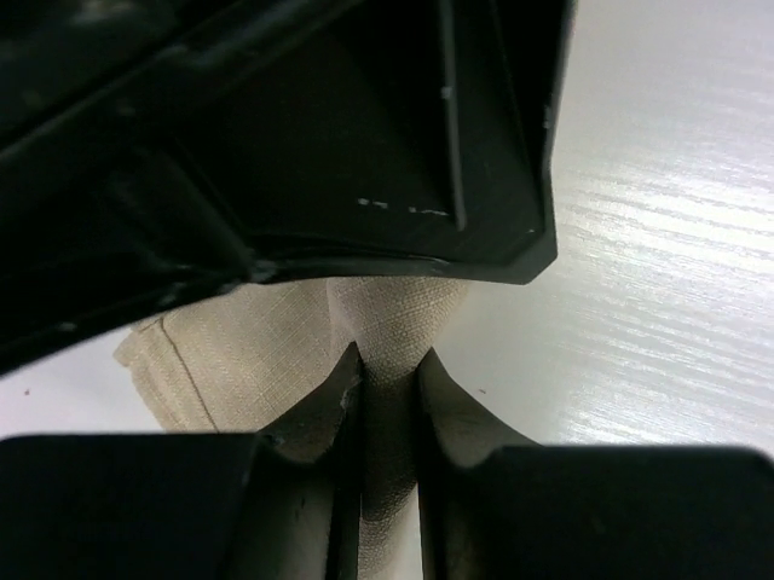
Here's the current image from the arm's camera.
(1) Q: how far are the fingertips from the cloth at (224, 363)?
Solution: ~6.7 cm.
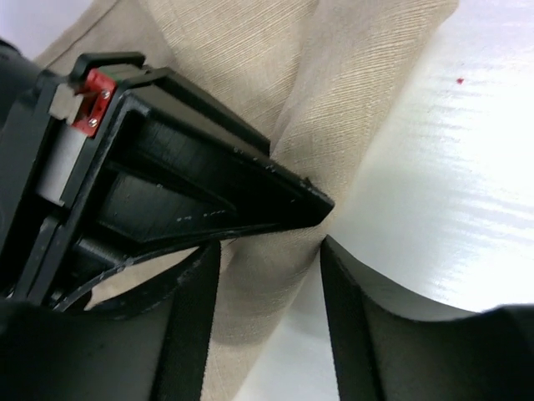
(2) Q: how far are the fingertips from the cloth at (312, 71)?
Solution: ~7.7 cm.
